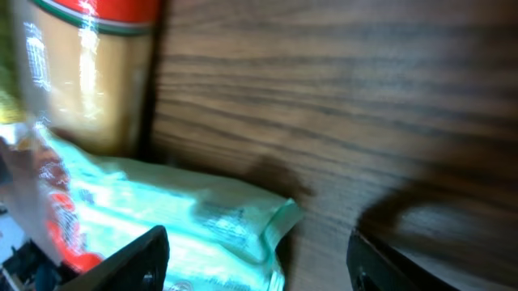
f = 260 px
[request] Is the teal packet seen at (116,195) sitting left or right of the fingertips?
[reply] left
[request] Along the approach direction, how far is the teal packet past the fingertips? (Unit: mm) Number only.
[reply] 33
